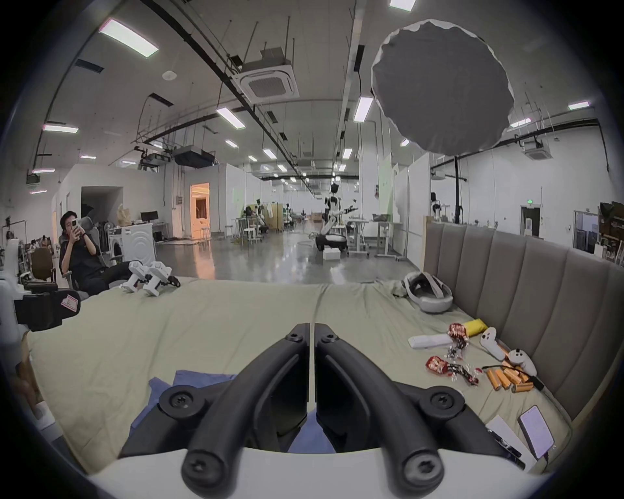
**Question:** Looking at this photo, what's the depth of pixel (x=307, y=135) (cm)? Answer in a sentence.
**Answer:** Measured from the camera, pixel (x=307, y=135) is 683.4 centimeters away.

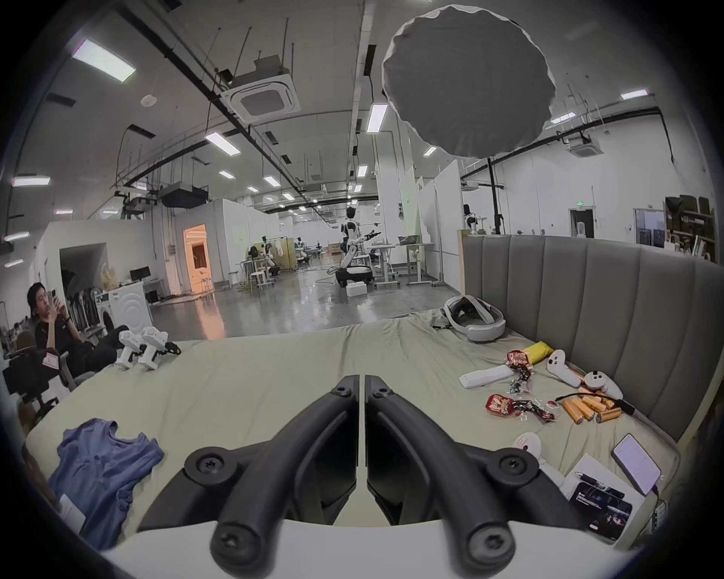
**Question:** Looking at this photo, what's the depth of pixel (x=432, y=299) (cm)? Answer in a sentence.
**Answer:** Measured from the camera, pixel (x=432, y=299) is 285.3 centimeters away.

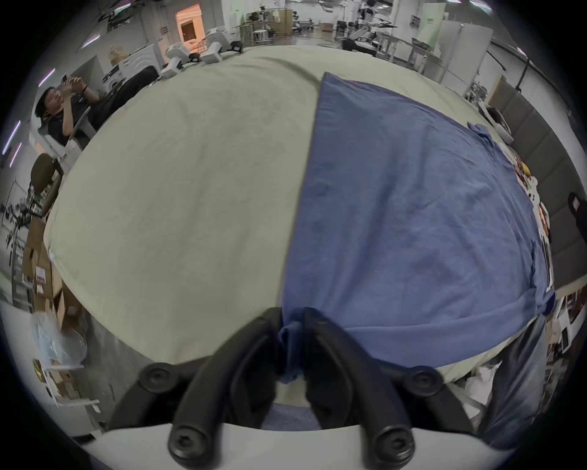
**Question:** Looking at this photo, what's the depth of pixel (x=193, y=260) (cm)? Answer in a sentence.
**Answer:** Measured from the camera, pixel (x=193, y=260) is 12.1 centimeters away.

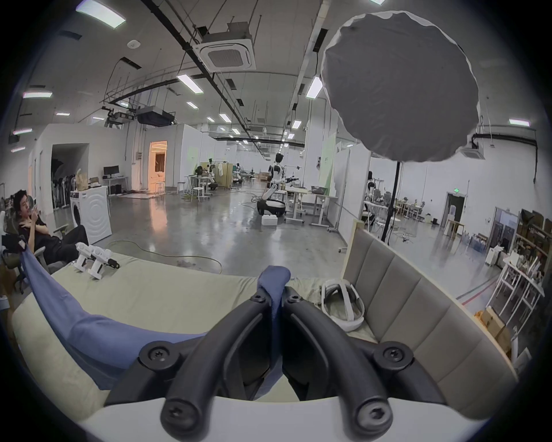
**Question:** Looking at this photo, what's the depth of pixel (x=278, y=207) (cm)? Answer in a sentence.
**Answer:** Measured from the camera, pixel (x=278, y=207) is 388.9 centimeters away.

